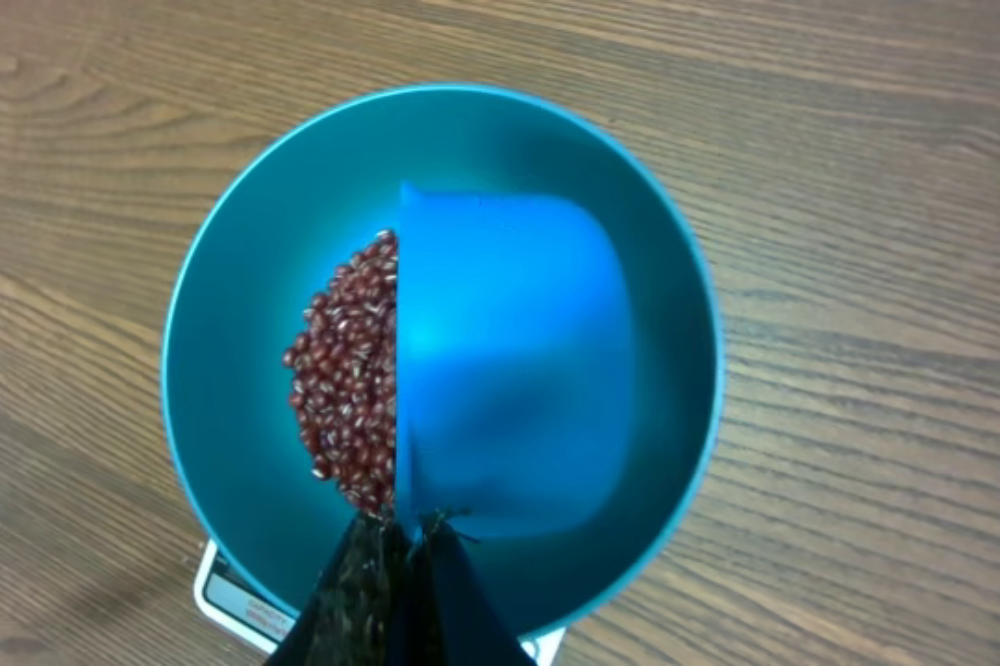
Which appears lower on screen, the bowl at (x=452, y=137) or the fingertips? the fingertips
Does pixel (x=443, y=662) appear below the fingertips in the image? yes
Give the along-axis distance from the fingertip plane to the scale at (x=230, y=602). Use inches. 4.7 inches
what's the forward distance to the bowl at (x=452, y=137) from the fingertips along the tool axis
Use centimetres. 14.3 centimetres
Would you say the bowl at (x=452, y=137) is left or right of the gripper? right
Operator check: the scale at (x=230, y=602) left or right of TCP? left
